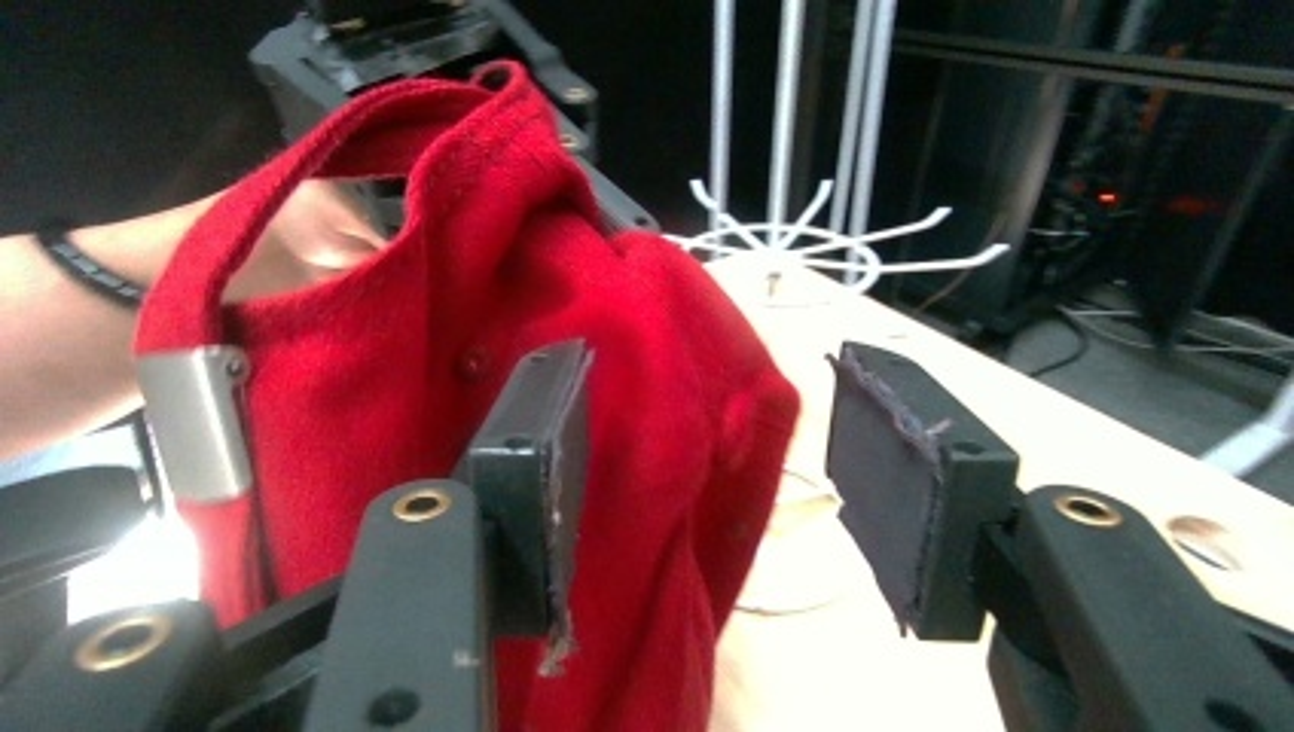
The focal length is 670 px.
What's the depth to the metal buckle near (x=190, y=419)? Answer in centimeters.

The metal buckle near (x=190, y=419) sits about 11.9 cm away.

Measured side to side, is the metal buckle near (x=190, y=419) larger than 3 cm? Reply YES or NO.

NO

